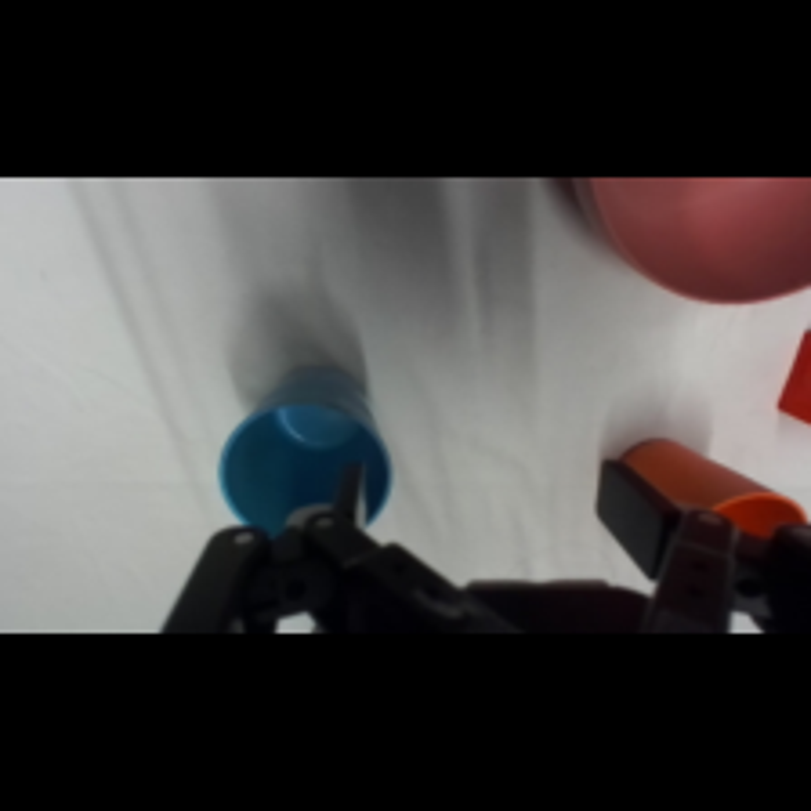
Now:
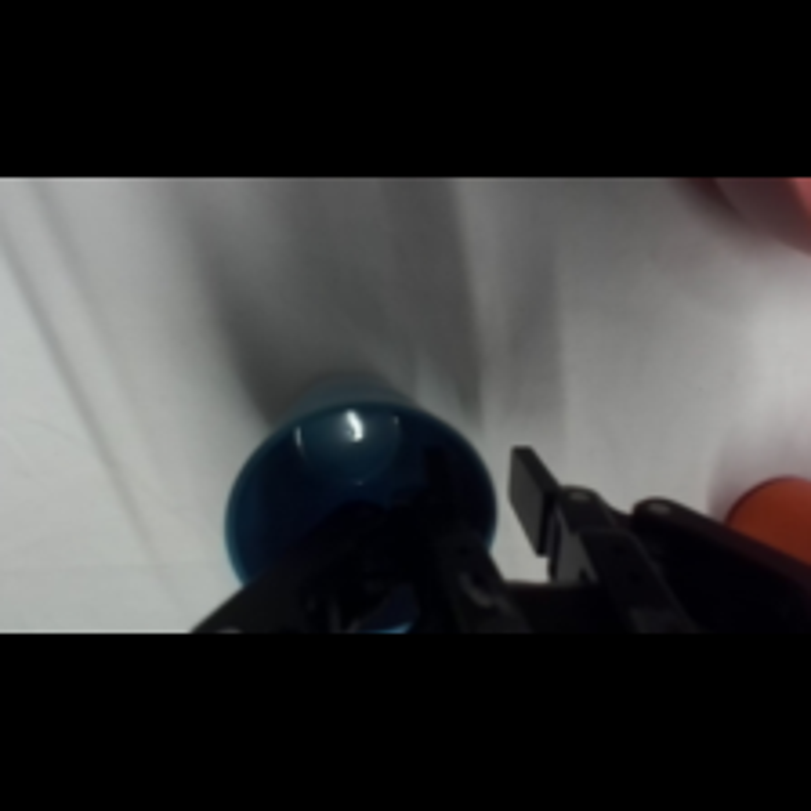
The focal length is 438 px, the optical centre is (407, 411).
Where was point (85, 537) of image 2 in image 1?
[135, 463]
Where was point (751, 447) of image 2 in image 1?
[631, 414]
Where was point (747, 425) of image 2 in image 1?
[627, 398]
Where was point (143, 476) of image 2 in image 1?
[178, 419]
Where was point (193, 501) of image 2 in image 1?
[215, 440]
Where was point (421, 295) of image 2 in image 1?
[382, 294]
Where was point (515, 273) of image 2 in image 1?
[451, 281]
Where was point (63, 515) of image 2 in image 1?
[120, 447]
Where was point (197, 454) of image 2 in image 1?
[218, 405]
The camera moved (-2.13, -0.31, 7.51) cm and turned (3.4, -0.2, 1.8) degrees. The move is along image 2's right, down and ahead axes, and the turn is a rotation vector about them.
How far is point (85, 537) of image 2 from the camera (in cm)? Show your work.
Same point in image 1: (135, 463)
Lens distortion: small
With the camera's turn undone = (135, 463) rotated by (-3.4, 0.2, -1.8) degrees = (137, 498)
Disparity in x = 137 - 85 = 52 px
Pixels from centre = 137 - 407 = -270 px
Depth = (focal length * move right - pixels from centre * move ahead) / disparity = (438 * (-2.13) - (-270) * 7.51) / 52 = (-932.94 - (-2027.7)) / 52 = 1094.76 / 52 = 21.1 cm
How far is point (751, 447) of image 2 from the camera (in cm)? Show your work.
Same point in image 1: (631, 414)
Lens distortion: small
With the camera's turn undone = (631, 414) rotated by (-3.4, 0.2, -1.8) degrees = (634, 433)
Disparity in x = 634 - 751 = -117 px
Pixels from centre = 634 - 407 = 227 px
Depth = (focal length * move right - pixels from centre * move ahead) / disparity = (438 * (-2.13) - 227 * 7.51) / (-117) = (-932.94 - 1704.77) / (-117) = -2637.71 / (-117) = 22.5 cm
